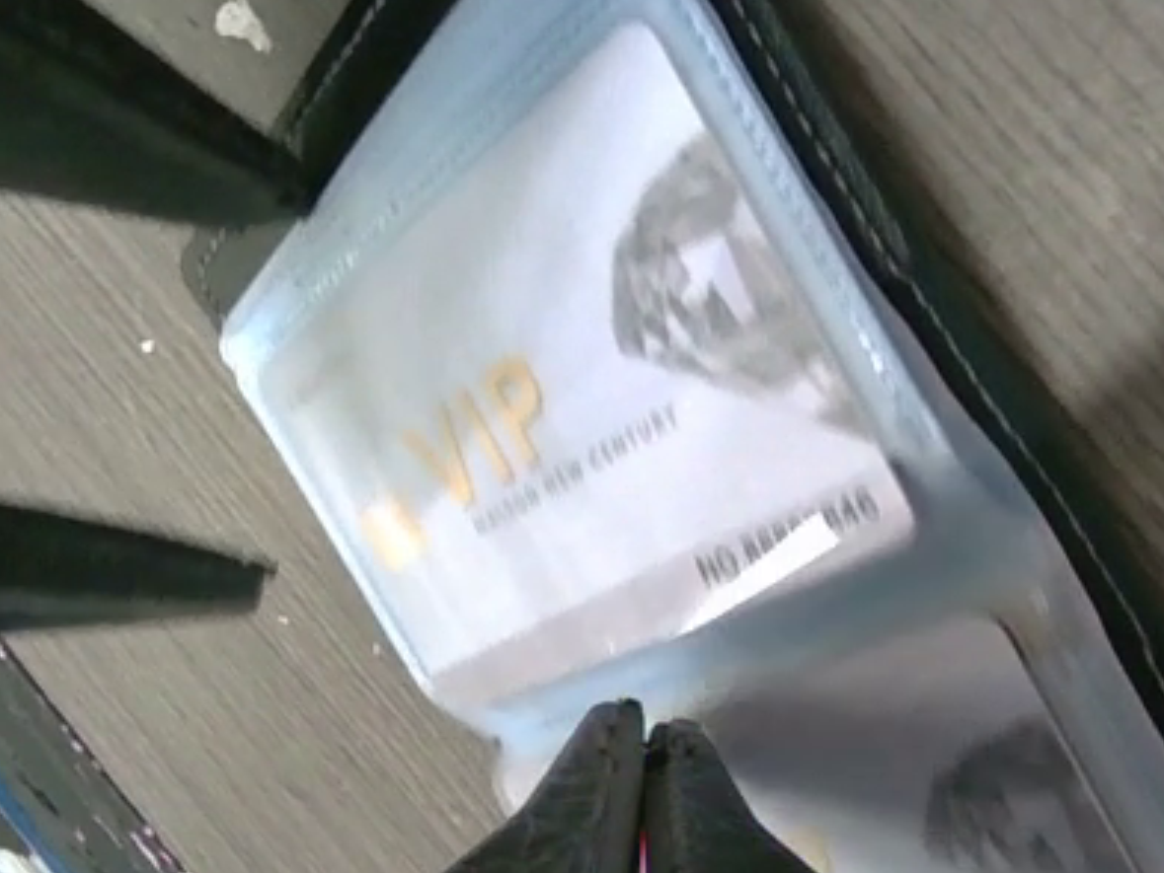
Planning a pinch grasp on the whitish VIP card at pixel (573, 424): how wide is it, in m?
The whitish VIP card at pixel (573, 424) measures 0.055 m across.
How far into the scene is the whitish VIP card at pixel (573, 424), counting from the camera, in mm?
From where the picture was taken, the whitish VIP card at pixel (573, 424) is about 140 mm away.
